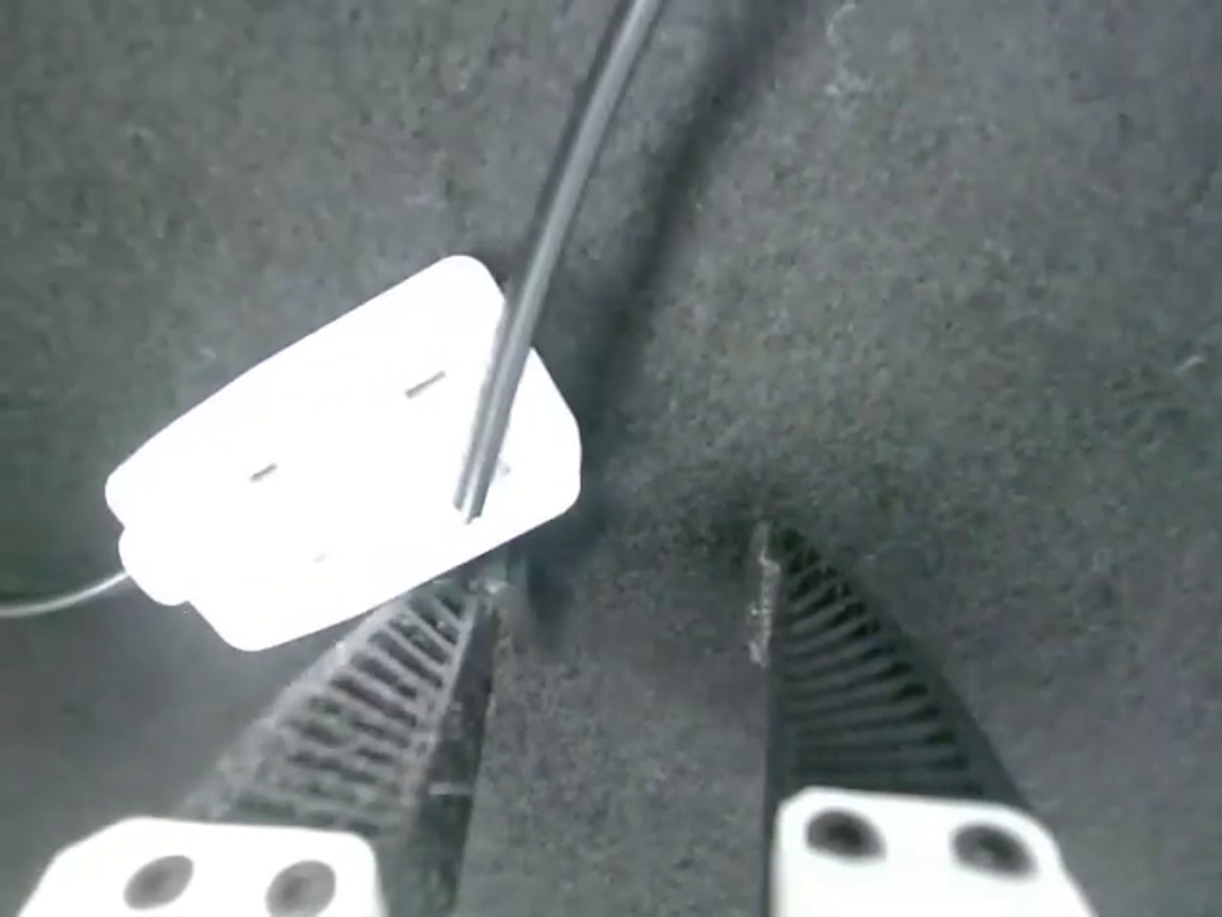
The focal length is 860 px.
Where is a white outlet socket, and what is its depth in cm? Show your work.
Position in the image: (344, 480)
Edge pixels: (271, 356), (405, 592)
Apparent span = √((405 - 271)² + (592 - 356)²) = 271 px
Physical span ≈ 3.4 cm
Depth = focal length × physical span / apparent span = 860 × 3.4 / 271 = 10.8 cm
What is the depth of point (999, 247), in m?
0.104
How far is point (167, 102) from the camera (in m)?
0.104
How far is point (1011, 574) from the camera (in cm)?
11.7
